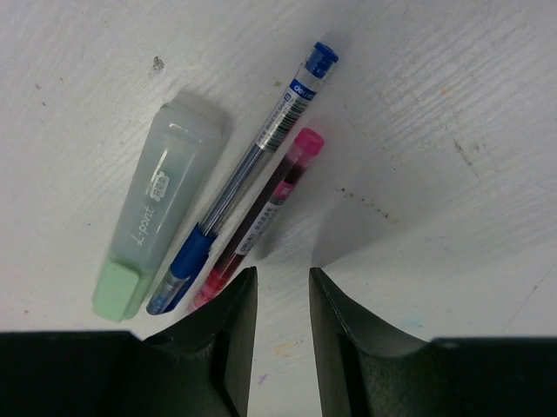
1. If I'm looking through this camera, how far away is point x=303, y=70?
A) 2.2 centimeters
B) 6.2 centimeters
C) 3.7 centimeters
D) 10.4 centimeters
D)
2. Tell me if point x=313, y=186 is beyond 20 centimeters from the camera.
A) No
B) Yes
A)
3. Which has the lower depth value, point x=209, y=279 or point x=499, y=188?
A) point x=499, y=188
B) point x=209, y=279
A)
4. I'd like the distance from the camera to point x=139, y=223.
A) 13.6 centimeters
B) 3.8 centimeters
C) 7.2 centimeters
A)
5. How far is it from point x=313, y=186 over to point x=139, y=223?
A) 7.1 centimeters
B) 13.6 centimeters
A)
6. Tell me if point x=337, y=36 is nearer to the camera than 6 centimeters.
A) No
B) Yes
A)
7. Depth of point x=244, y=21 from the viewer?
A) 10.4 centimeters
B) 6.1 centimeters
A)
8. For the log: distance between point x=303, y=70 and point x=244, y=21 (centimetres)?
2.4 centimeters.
